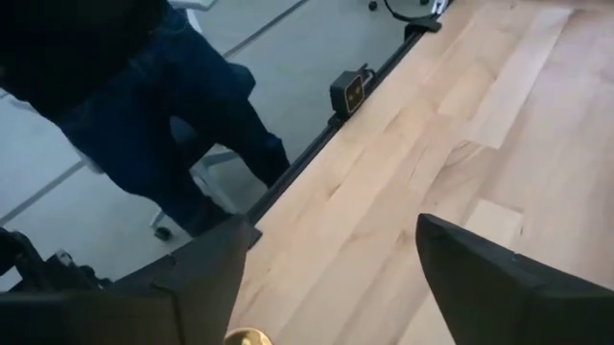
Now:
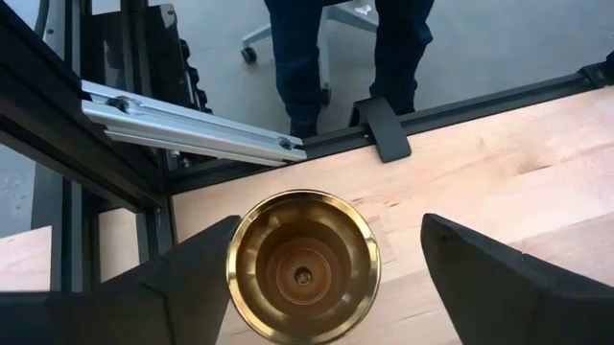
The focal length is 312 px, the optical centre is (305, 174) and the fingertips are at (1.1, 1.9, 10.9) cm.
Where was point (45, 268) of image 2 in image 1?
out of view
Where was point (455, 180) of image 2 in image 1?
[297, 227]
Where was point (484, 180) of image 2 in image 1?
[313, 214]
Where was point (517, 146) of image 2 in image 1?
[320, 183]
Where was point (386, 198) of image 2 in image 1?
[262, 270]
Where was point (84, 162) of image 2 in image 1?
out of view
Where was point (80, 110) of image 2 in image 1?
out of view
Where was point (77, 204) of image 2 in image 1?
out of view
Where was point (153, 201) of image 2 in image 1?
out of view
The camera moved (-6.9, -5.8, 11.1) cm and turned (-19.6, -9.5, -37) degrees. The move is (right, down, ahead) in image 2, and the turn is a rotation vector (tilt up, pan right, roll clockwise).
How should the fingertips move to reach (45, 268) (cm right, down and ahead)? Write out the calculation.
In image 1: out of view, so can't triangulate
Estimated depth ≈ 20.5 cm
Right of the camera ≈ -17.3 cm
Down from the camera ≈ 6.3 cm
Offset = (right, down, depth) - fingertips = (-17.3, 6.3, 20.5) - (1.1, 1.9, 10.9) = (-18.4, 4.4, 9.6) cm
Between the fingers? no
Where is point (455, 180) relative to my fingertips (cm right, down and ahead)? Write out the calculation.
In image 1: (297, 227)
Lens distortion: small
Without the rotation = (297, 227) rotated by (19.6, 9.5, 37) degrees = (349, 127)
Disparity in x = 349 - 455 = -106 px
Pixels from centre = 349 - 305 = 44 px
Depth = (focal length · move right - pixels from centre · move ahead) / disparity = (312 · (-6.9) - 44 · 11.1) / (-106) = (-2152.8 - 488.4) / (-106) = -2641.2 / (-106) = 24.9 cm
Right of the camera = (x - centre x) · depth / focal length = (455 - 305) · 24.9 / 312 = 12.0 cm
Down from the camera = (y - centre y) · depth / focal length = (180 - 174) · 24.9 / 312 = 0.5 cm
Offset = (right, down, depth) - fingertips = (12.0, 0.5, 24.9) - (1.1, 1.9, 10.9) = (10.9, -1.4, 14.0) cm
Between the fingers? no
